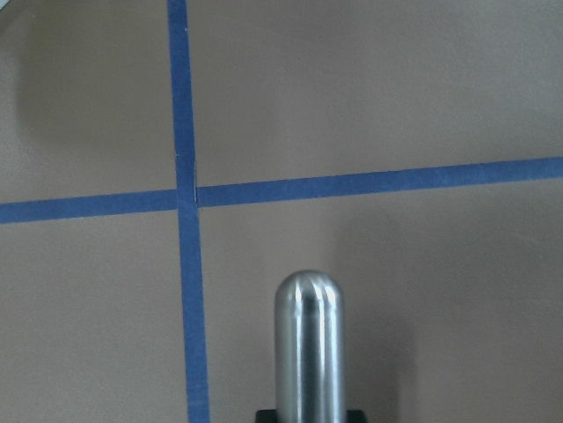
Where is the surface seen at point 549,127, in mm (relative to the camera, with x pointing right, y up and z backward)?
(124, 40, -189)

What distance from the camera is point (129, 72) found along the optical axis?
200 millimetres

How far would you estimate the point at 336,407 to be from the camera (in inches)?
6.40

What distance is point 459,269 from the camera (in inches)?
7.25

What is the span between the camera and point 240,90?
0.197 meters

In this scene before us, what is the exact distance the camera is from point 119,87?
0.653ft

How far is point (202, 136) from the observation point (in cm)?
19.5

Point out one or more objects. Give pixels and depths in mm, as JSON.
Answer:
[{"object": "metal rod", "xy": [309, 343], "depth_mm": 172}]

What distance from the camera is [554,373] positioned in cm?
17.8

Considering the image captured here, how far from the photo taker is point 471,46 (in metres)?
0.194

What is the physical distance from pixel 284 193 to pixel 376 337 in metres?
0.077

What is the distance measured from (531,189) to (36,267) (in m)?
0.232

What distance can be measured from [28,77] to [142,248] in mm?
103

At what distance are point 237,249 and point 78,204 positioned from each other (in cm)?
7.9

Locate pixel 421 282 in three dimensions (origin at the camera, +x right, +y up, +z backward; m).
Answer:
(0.063, -0.031, -0.184)
